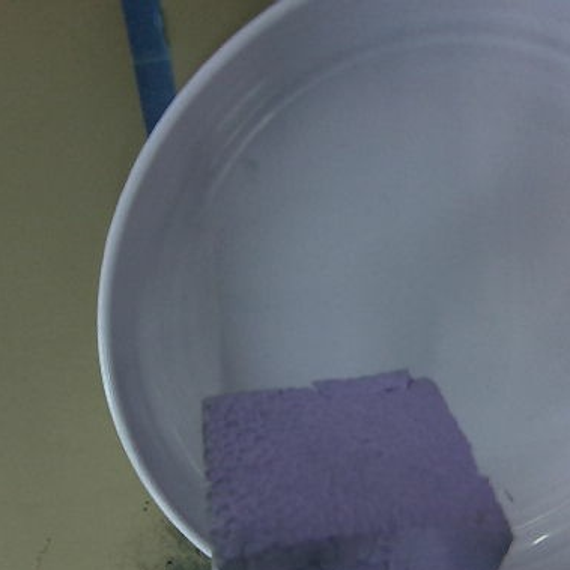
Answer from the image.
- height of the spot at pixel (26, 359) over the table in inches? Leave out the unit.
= 0.0
